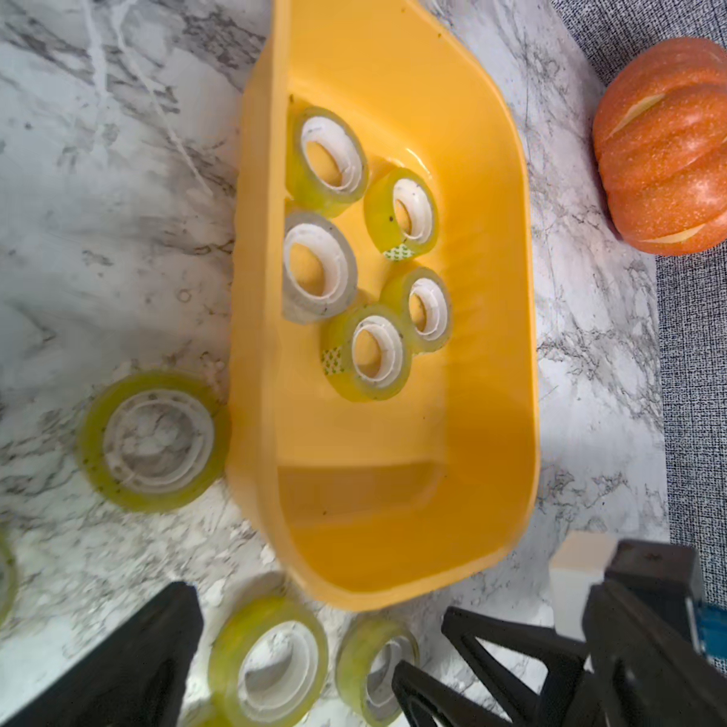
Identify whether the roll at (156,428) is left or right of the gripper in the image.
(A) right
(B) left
(B) left
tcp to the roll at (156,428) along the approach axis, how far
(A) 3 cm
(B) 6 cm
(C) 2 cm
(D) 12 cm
(B) 6 cm
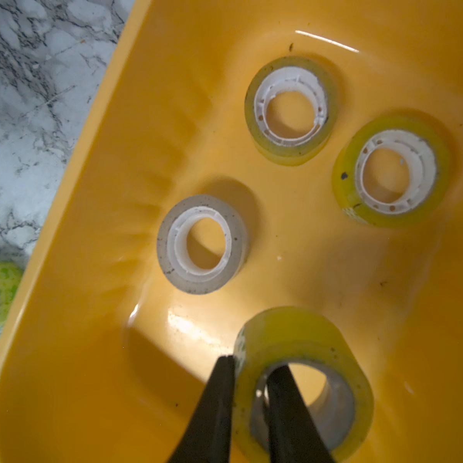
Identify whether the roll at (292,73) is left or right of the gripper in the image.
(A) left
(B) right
(B) right
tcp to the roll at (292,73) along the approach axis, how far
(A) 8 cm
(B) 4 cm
(A) 8 cm
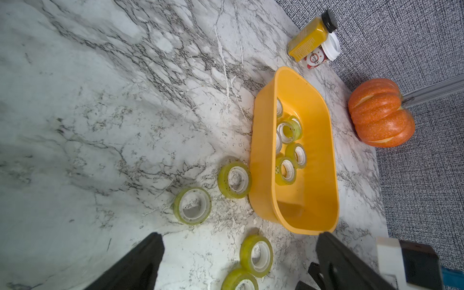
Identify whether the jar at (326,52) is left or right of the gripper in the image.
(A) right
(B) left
(A) right
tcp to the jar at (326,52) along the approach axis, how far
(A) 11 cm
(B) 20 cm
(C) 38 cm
(C) 38 cm
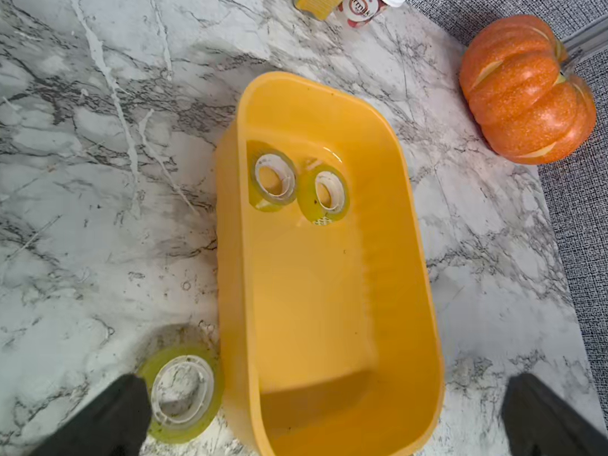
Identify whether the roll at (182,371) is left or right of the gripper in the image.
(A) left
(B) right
(A) left
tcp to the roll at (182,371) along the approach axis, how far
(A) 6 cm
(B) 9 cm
(B) 9 cm
